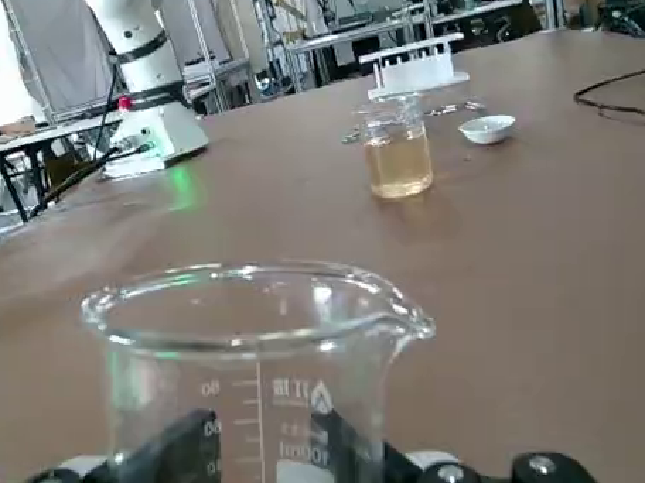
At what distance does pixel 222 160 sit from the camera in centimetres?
101.8

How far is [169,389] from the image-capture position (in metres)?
0.12

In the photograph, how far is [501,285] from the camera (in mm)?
384

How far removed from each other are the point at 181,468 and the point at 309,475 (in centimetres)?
2.8

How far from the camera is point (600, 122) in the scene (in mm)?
679

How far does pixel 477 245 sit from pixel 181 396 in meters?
0.37

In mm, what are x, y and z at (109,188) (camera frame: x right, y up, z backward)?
(-406, 102, -1026)

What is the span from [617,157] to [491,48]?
1111mm

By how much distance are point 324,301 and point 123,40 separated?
0.99 m

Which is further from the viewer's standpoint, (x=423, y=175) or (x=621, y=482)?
(x=423, y=175)

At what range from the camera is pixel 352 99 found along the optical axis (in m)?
1.31

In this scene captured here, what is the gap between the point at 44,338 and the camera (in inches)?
18.76

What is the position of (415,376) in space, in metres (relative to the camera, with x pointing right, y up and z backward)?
(0.052, -0.076, -0.317)

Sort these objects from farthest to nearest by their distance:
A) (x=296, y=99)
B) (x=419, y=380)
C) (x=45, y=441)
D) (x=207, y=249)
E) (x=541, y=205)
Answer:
(x=296, y=99), (x=207, y=249), (x=541, y=205), (x=45, y=441), (x=419, y=380)

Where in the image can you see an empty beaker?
[259, 372]

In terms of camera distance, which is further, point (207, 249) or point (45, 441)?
point (207, 249)

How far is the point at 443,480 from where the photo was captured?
0.391 ft

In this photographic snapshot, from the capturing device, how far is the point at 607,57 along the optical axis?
3.400ft
